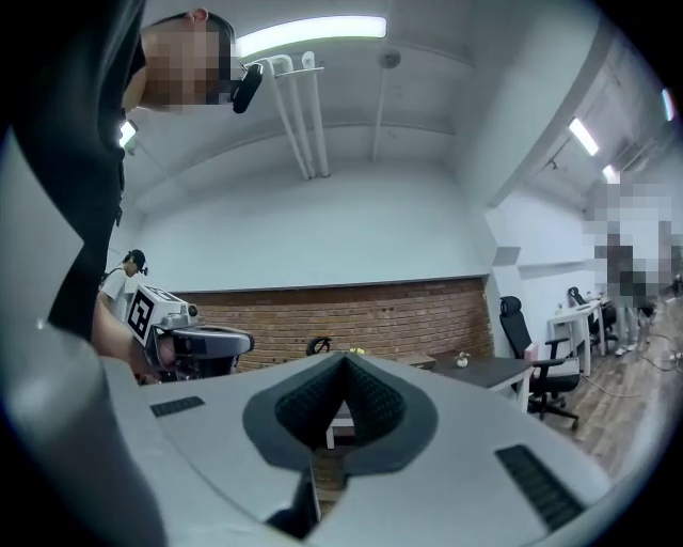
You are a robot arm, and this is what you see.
Query: For my depth test, please say which of the spot at <482, 309> and the spot located at <462, 360> is the farther object.
Result: the spot at <482, 309>
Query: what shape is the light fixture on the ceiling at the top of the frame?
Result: It's a long, narrow bar that looks slightly curved through the lens.
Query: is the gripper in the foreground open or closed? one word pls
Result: Open
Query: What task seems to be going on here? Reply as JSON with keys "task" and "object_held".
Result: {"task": "person operating hand-held grippers, exact task unclear", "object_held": null}
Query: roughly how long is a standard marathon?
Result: A marathon is about 42.2 km long.
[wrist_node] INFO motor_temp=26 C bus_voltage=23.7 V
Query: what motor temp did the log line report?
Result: 26 C
